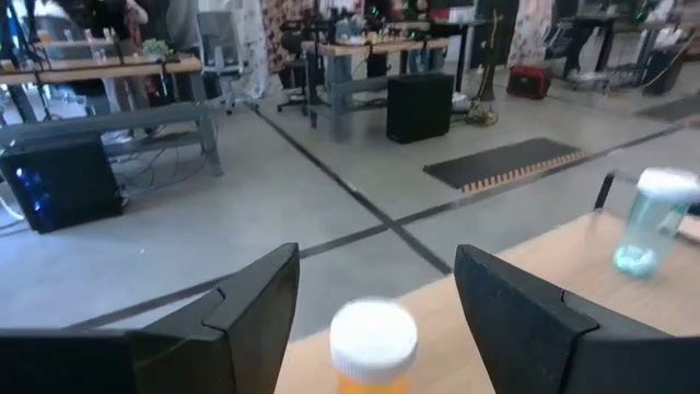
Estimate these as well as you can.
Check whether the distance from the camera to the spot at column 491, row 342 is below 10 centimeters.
Yes.
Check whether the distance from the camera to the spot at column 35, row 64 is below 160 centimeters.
No.
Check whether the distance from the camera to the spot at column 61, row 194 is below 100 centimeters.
No.
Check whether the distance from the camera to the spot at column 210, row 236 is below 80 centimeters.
No.
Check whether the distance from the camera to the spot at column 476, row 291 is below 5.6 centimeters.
No.
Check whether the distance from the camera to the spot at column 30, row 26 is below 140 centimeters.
No.
